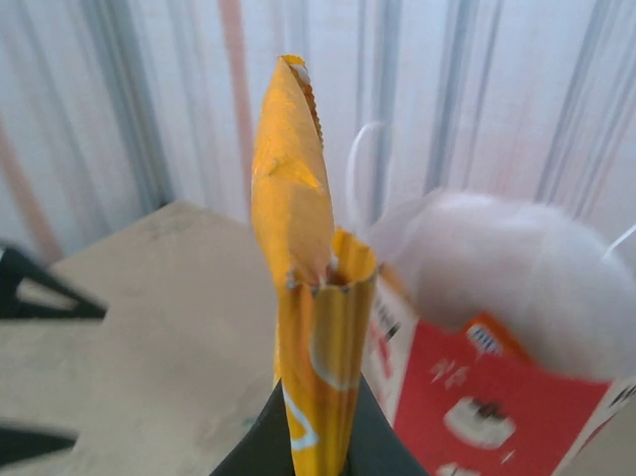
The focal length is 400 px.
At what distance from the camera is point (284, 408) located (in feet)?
0.229

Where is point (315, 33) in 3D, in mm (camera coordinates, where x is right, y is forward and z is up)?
(-3, 540, 278)

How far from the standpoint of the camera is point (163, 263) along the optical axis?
736mm

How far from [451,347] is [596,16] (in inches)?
13.73

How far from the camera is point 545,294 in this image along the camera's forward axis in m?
0.379

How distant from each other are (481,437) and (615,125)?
33.8cm

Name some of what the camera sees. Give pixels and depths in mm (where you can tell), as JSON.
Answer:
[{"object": "bag", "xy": [504, 411], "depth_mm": 250}, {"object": "yellow foil", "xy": [301, 239]}]

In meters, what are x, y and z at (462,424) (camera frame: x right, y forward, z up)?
(0.097, 0.269, -0.126)

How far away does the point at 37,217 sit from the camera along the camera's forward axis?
0.757 m

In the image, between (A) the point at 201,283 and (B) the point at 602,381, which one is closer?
(B) the point at 602,381

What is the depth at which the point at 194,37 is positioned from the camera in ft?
2.200

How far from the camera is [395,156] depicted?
0.561 m

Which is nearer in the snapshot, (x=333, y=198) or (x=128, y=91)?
(x=333, y=198)

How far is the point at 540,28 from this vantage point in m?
0.396

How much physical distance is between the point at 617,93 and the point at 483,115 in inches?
4.96

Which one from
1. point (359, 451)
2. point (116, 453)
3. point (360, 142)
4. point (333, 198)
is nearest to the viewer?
point (359, 451)

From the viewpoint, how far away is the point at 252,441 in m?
0.063

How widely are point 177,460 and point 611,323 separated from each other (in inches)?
17.42
